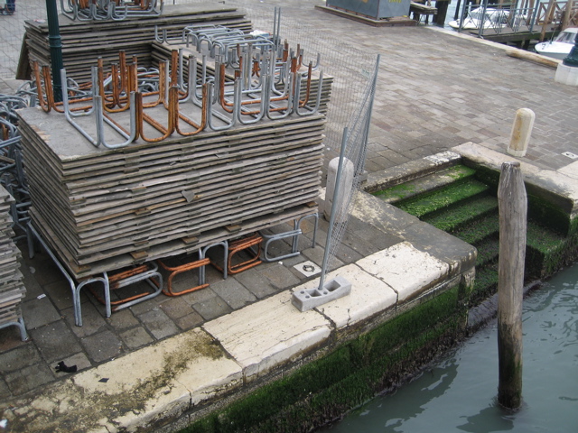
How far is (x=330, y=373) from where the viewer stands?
210 inches

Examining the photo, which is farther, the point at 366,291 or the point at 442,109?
the point at 442,109

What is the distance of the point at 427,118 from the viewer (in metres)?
11.0

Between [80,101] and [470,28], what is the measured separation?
18.6 metres

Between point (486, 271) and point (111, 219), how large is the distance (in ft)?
16.9

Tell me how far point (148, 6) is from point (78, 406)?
6.55 m

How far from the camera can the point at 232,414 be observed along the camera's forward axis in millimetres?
4645

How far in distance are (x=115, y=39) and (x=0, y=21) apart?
7445 mm

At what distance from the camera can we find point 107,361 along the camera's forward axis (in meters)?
4.56

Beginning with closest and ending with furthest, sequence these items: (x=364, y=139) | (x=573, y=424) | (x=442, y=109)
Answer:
(x=573, y=424)
(x=364, y=139)
(x=442, y=109)

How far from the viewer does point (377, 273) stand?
5941 millimetres

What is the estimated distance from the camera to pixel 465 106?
11.8m

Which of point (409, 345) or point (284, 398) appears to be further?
point (409, 345)

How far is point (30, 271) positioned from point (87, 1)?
15.0ft

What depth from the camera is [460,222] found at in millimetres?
7852

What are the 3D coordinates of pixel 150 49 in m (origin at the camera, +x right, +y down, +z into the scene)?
(-2.03, -2.45, 8.73)

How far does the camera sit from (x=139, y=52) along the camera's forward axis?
28.5ft

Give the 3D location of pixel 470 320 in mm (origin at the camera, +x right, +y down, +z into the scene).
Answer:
(2167, 1248, 7145)

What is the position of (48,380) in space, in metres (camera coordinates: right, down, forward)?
(-1.75, 1.19, 4.34)

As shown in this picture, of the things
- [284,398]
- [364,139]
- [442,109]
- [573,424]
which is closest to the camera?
[284,398]

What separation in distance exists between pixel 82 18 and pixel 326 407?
619 cm

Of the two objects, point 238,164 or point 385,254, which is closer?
point 238,164

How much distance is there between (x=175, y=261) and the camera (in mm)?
5824
